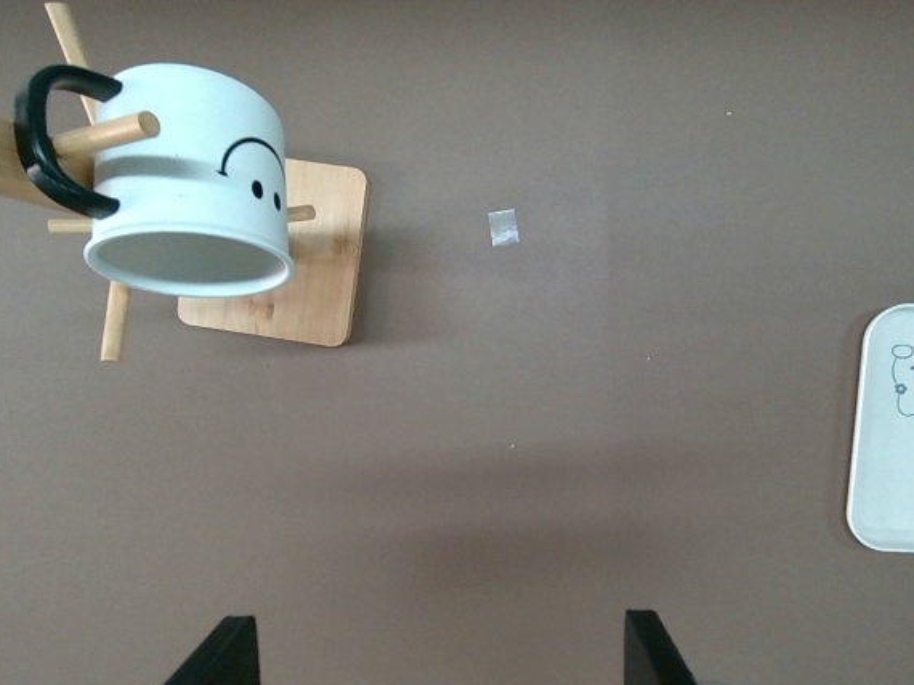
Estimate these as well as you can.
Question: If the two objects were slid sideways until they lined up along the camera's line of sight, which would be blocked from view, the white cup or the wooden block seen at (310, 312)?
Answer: the wooden block

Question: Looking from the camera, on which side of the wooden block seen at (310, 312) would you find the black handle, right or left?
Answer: left

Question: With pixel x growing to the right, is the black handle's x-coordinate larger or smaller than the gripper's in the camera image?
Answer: smaller

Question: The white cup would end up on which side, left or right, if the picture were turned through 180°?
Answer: right

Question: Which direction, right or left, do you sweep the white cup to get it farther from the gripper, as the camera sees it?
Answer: left

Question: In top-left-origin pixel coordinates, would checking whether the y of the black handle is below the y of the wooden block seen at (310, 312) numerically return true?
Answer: yes

